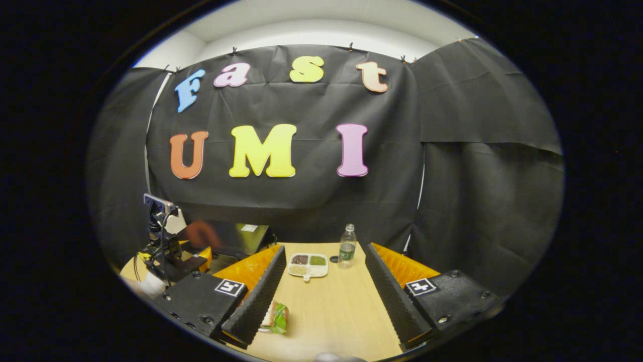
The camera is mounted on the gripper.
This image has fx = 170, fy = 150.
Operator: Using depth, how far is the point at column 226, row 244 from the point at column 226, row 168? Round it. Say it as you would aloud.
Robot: Forty-eight centimetres
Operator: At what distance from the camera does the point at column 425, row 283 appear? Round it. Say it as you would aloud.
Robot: Six centimetres
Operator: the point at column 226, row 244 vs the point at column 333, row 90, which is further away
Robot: The point at column 333, row 90
